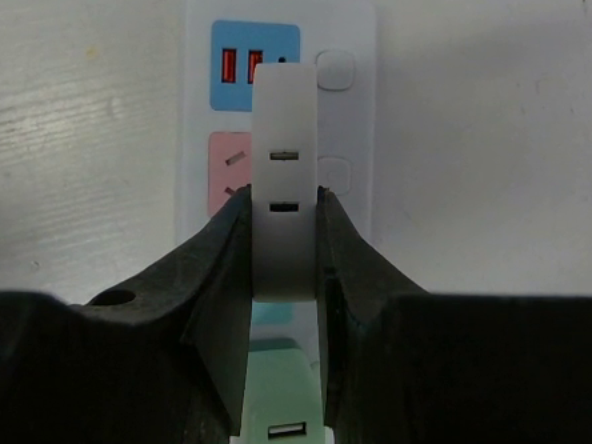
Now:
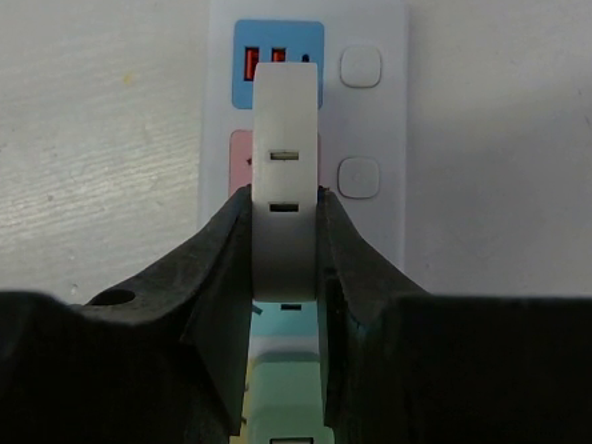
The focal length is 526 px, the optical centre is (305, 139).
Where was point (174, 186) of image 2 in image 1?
[140, 163]
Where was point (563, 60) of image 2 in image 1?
[506, 54]
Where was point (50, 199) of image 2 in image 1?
[6, 175]
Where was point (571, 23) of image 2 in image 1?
[515, 20]
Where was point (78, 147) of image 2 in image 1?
[37, 122]
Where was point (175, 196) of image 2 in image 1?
[141, 173]
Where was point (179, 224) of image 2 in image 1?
[145, 201]
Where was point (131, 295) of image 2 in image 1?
on the gripper
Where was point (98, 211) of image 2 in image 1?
[59, 188]
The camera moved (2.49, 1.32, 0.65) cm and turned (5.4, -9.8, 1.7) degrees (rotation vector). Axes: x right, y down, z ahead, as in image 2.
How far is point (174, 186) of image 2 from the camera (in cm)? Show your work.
In image 1: (140, 163)
Lens distortion: small
With the camera's turn undone = (140, 163) rotated by (-5.4, 9.8, -1.7) degrees = (235, 215)
Parallax in x = 235 - 174 = 61 px
Pixels from centre = 235 - 305 = -70 px
Depth = (focal length × move right - pixels from centre × move ahead) / parallax = (526 × 2.49 - (-70) × 0.65) / 61 = (1309.74 - (-45.5)) / 61 = 1355.24 / 61 = 22.2 cm
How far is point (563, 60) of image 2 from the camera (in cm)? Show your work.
In image 1: (506, 54)
Lens distortion: small
With the camera's turn undone = (506, 54) rotated by (-5.4, 9.8, -1.7) degrees = (612, 92)
Parallax in x = 612 - 563 = 49 px
Pixels from centre = 612 - 305 = 307 px
Depth = (focal length × move right - pixels from centre × move ahead) / parallax = (526 × 2.49 - 307 × 0.65) / 49 = (1309.74 - 199.55) / 49 = 1110.19 / 49 = 22.7 cm
